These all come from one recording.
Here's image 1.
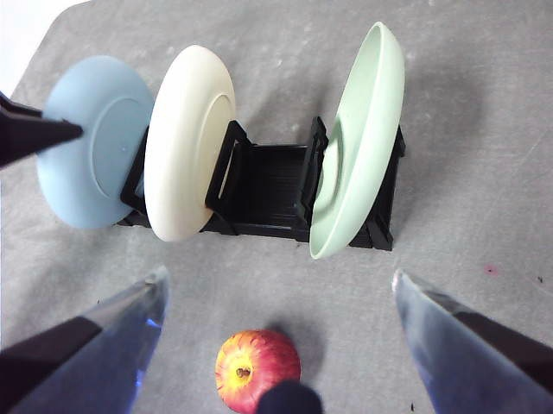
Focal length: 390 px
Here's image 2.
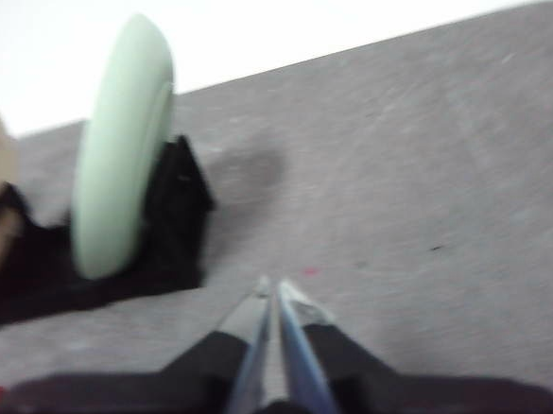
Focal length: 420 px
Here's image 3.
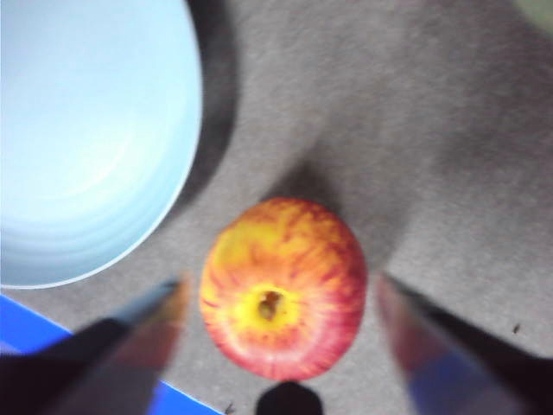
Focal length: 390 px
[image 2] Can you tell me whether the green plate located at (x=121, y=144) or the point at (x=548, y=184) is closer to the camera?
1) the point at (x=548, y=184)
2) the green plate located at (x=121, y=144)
2
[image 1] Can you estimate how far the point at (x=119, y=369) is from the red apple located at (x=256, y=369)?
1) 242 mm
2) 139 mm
1
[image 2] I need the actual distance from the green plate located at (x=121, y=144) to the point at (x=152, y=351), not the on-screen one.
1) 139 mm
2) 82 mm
1
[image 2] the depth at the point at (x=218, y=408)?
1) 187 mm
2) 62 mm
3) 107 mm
2
